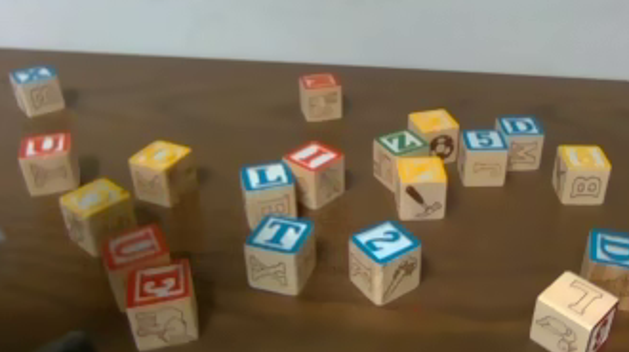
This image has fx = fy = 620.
If the photo were read like a map with north at the top, which of the cube located at (281, 246) or the pale block located at (46, 156) would be further south?

the cube

If the wrist rolled 180 degrees so the camera is upside down, would the cube located at (281, 246) show up to the left or right of the pale block located at (46, 156)?

left

To make the pale block located at (46, 156) bump the cube located at (281, 246) by a sideways shove, should the shove go rightward or leftward, as the camera sees it?

rightward

